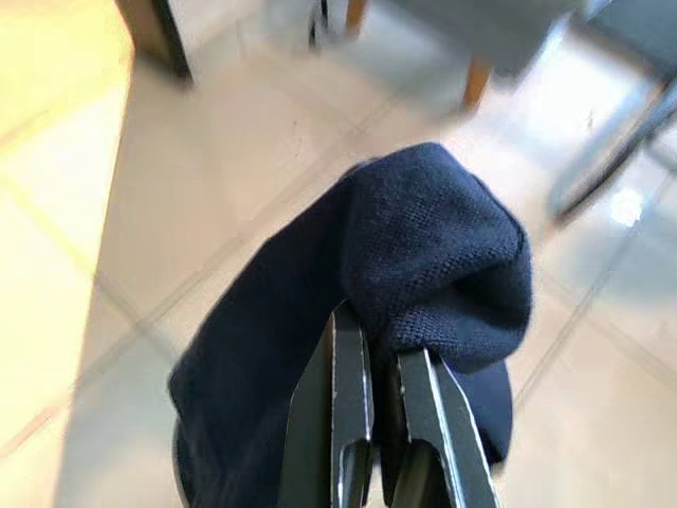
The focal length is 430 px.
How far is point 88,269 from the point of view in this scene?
0.818m

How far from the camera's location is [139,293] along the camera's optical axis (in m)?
0.817

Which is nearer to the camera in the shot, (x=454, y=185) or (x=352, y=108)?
(x=454, y=185)

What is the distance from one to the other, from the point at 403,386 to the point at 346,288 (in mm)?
28

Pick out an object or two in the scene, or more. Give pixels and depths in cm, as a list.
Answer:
- navy cloth (434, 266): 8.7 cm

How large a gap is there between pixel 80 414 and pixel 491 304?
0.839 metres

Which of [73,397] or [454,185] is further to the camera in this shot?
[73,397]

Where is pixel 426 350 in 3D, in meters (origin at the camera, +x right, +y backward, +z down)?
(0.015, -0.080, 0.019)

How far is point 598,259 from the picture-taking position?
2.768ft

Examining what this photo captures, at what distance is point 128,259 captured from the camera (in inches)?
32.66

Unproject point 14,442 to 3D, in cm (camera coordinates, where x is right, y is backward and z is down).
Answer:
(-54.6, -70.7, 31.8)

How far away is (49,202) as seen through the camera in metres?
0.845

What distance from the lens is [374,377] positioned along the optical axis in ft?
0.272

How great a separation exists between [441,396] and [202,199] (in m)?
0.847

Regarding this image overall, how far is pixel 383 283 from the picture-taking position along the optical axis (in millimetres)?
85

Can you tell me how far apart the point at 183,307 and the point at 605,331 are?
79.1cm

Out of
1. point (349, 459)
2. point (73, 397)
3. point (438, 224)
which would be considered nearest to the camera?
point (349, 459)

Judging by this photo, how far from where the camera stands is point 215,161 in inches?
34.63
